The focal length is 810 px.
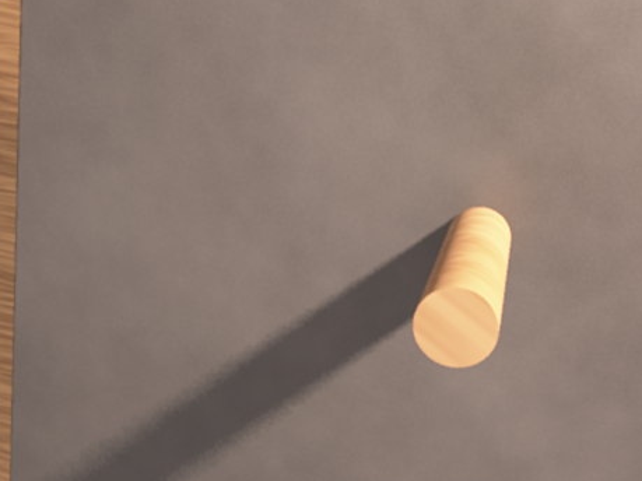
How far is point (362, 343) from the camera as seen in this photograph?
0.940 feet

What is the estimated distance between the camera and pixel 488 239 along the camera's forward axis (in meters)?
0.230

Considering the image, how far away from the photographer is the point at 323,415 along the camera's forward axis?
299 mm

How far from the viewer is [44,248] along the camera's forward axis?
30.9cm

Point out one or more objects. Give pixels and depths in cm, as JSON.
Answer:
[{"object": "cylinder", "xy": [465, 291], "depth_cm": 18.9}]

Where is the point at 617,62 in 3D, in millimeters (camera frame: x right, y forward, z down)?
(90, 238, -54)

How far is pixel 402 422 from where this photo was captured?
0.291 metres

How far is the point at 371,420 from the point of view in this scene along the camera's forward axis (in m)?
0.294

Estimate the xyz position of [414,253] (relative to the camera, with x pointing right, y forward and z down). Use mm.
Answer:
(32, 272, 4)

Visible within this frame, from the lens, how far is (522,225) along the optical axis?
0.853 ft

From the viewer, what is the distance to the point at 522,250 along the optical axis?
0.262 meters
